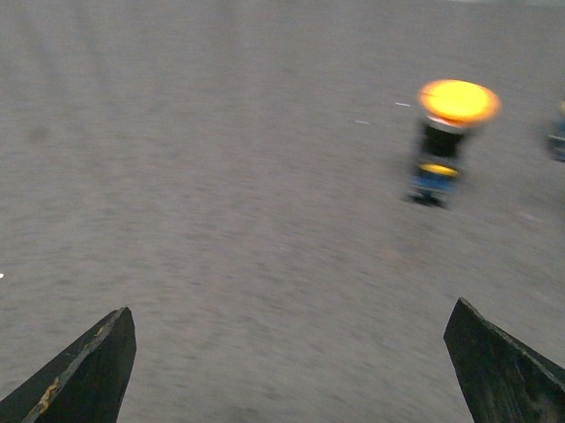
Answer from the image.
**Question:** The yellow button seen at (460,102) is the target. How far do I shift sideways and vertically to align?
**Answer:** Right 0.126 m, up 0.015 m.

